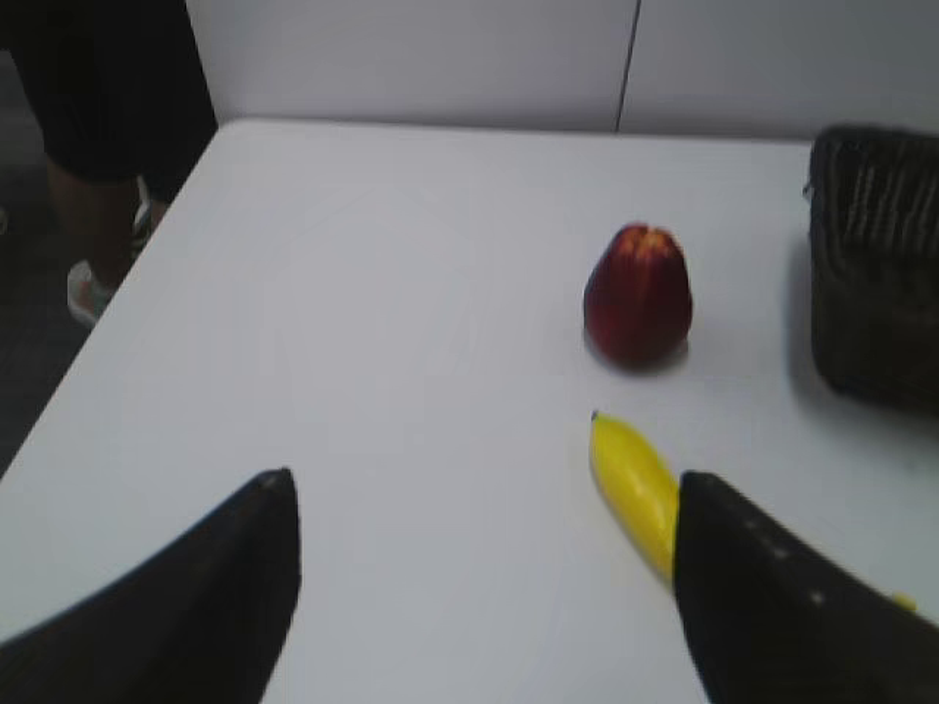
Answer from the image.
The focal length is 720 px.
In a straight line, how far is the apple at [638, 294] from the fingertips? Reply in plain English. The apple at [638, 294] lies roughly 34.0 centimeters from the fingertips.
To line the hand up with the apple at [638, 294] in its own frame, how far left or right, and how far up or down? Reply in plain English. In gripper coordinates, pointing the fingers straight at the apple at [638, 294] calls for a shift of 9.8 centimeters to the right and 6.3 centimeters down.
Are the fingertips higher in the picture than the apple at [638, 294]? No.
